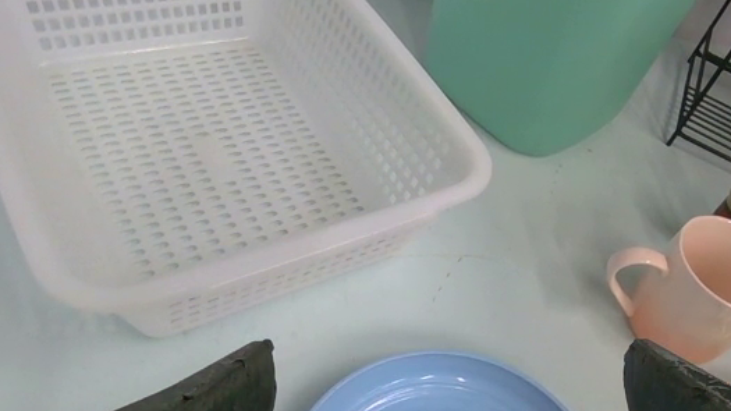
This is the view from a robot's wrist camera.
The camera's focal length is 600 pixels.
> In the camera image, with column numbers increasing rightward, does the pink mug have a smaller or larger column number than the gripper?
larger
> Should a planner that only sees the left half of the picture be able to grasp the pink mug?
no
